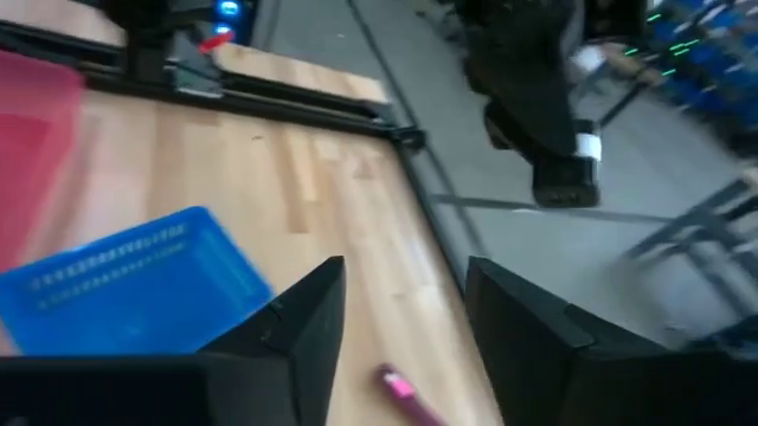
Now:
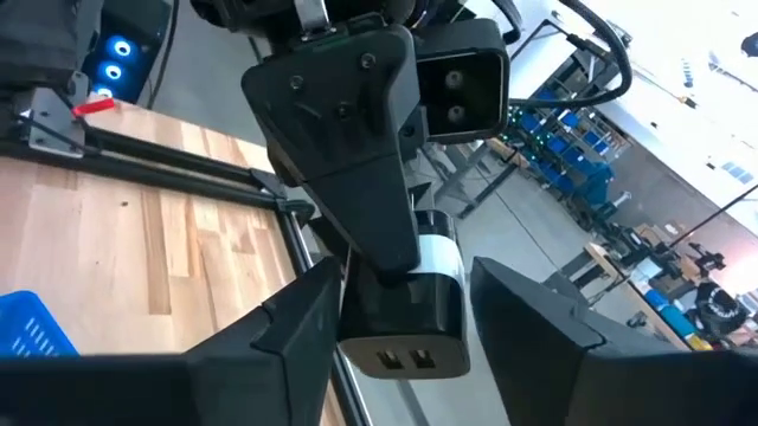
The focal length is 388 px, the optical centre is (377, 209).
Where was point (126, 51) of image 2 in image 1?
[233, 9]
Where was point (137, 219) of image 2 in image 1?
[270, 151]
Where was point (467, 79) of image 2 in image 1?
moved
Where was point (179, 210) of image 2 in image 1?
[303, 141]
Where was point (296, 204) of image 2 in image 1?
[407, 131]
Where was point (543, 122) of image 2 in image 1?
[682, 28]
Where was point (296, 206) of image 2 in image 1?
[408, 133]
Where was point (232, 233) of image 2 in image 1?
[352, 162]
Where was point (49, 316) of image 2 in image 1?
[221, 226]
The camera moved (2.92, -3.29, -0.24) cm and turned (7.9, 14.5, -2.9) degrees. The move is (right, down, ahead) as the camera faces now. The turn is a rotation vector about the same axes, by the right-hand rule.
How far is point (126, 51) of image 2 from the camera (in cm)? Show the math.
Match in image 1: (233, 9)
Lens distortion: small
With the camera's turn undone = (233, 9) rotated by (-7.9, -14.5, 2.9) degrees = (132, 42)
Parallax in y = 42 - 51 = -9 px, too small to triangulate
Depth ~ 158.1 cm
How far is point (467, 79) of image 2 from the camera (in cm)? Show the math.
Match in image 1: it moved, so can't triangulate
Depth ~ 17.5 cm
